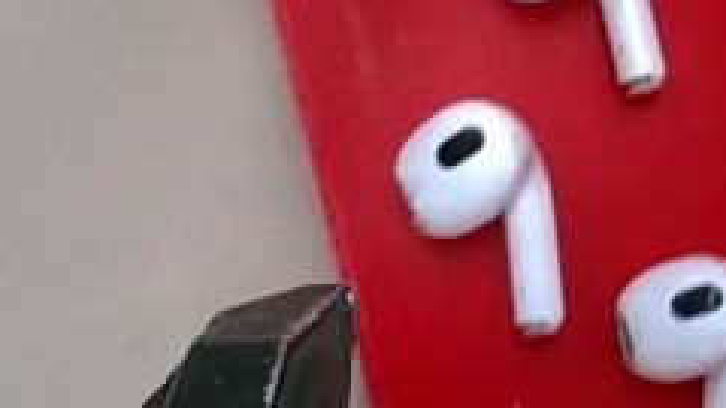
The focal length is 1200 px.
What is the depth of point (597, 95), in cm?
15.7
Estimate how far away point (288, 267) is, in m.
0.154
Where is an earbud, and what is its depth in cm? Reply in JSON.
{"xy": [467, 164], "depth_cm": 14.4}
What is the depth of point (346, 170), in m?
0.153
